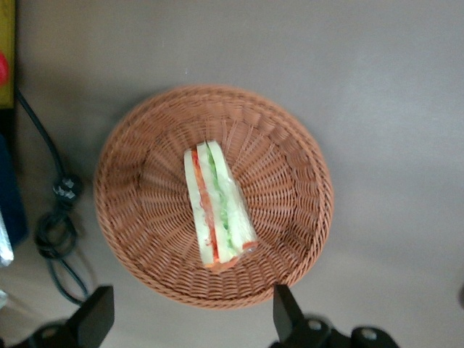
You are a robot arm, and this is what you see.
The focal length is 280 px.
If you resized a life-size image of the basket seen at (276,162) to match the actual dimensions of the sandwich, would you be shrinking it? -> yes
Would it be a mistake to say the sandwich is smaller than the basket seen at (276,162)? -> no
